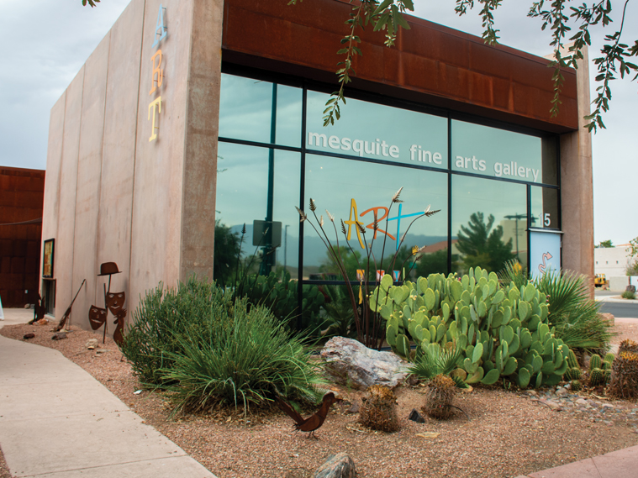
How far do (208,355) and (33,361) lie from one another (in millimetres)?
4022

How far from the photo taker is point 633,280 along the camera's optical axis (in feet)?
190

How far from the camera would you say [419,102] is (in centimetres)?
1066

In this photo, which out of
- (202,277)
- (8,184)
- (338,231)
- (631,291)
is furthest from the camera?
(631,291)

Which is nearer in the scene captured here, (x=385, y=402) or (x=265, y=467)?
(x=265, y=467)

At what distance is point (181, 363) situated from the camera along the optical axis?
5.45 meters

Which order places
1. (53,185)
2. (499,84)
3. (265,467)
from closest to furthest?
1. (265,467)
2. (499,84)
3. (53,185)

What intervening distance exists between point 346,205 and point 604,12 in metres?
6.06

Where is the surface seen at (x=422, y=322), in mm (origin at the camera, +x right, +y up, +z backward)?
(1286, -1030, -6896)

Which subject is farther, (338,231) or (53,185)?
(53,185)

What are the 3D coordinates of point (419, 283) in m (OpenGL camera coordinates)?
(1.39, -0.61, -7.61)

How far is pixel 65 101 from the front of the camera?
15.9 meters

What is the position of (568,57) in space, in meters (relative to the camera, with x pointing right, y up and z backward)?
(1.89, 1.38, -4.10)

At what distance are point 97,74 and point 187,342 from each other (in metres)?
9.12

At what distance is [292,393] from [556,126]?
969cm

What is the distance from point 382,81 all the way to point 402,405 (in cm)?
594

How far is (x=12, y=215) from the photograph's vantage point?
62.9ft

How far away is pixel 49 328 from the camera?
12.1 m

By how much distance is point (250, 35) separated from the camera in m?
8.60

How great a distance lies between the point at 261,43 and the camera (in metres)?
8.67

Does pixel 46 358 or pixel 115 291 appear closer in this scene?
pixel 46 358

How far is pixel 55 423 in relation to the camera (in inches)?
195

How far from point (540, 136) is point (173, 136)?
8502 millimetres
